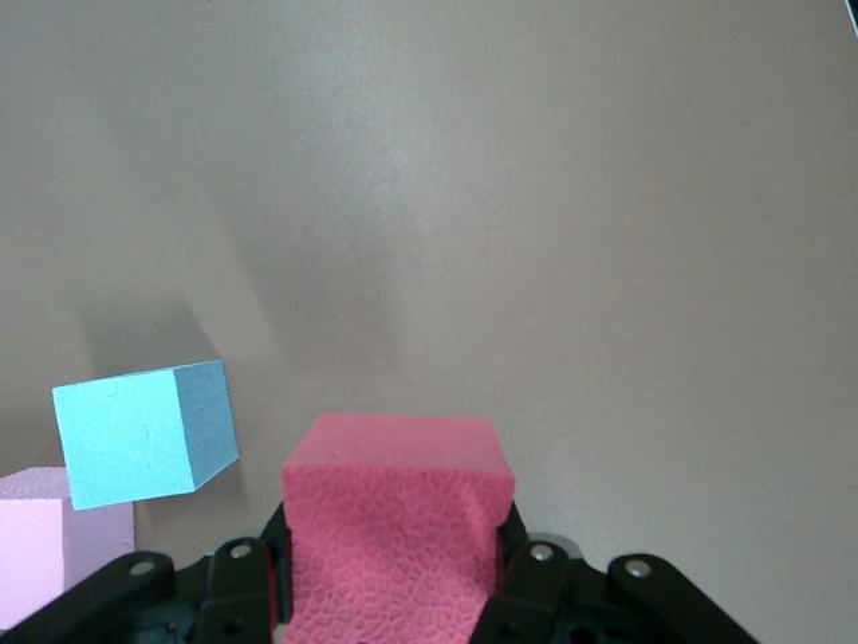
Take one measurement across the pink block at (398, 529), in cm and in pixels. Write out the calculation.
True span: about 5.1 cm
Edge pixels: (291, 529), (495, 529)
Span in the image = 495 - 291 = 204 px
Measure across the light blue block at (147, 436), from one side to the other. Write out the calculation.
True span: about 6.0 cm
Edge pixels: (137, 373), (157, 497)
Span in the image = sqrt((157 - 137)^2 + (497 - 373)^2) = 126 px
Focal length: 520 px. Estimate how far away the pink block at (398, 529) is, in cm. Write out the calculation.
Distance = focal length * true span / span in the image = 520 * 5.1 / 204 = 13.0 cm
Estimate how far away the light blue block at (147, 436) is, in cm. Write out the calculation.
Distance = focal length * true span / span in the image = 520 * 6.0 / 126 = 24.8 cm
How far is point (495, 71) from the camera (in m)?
0.302
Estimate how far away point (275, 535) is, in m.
0.127
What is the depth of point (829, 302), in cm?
31.1
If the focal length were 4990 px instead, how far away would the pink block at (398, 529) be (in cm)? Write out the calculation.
Distance = focal length * true span / span in the image = 4990 * 5.1 / 204 = 124.8 cm
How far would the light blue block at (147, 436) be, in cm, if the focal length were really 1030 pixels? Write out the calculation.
Distance = focal length * true span / span in the image = 1030 * 6.0 / 126 = 49.0 cm
